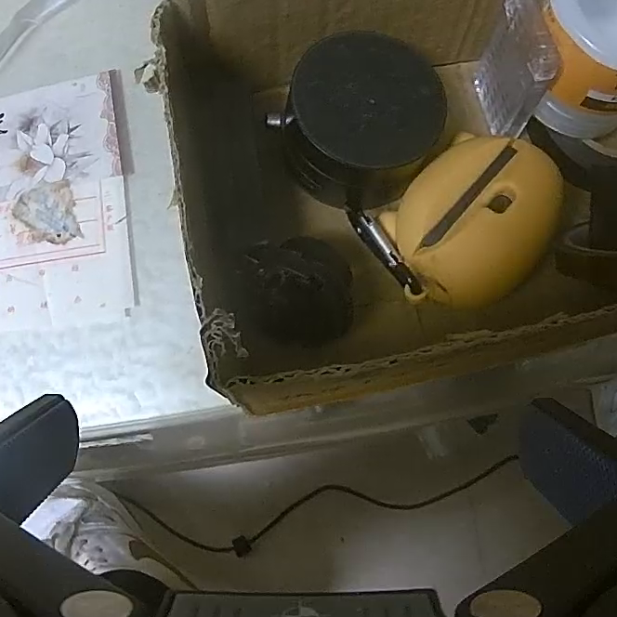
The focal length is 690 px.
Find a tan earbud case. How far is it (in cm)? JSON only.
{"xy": [478, 206], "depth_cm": 23.0}
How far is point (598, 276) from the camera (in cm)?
21.3
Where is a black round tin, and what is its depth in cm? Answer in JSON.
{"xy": [364, 111], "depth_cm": 23.6}
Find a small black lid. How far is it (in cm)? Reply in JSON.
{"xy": [295, 282], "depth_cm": 22.5}
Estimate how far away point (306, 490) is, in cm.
63.3
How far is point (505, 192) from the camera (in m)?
0.231
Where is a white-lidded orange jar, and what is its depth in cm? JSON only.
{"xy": [616, 35], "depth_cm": 21.1}
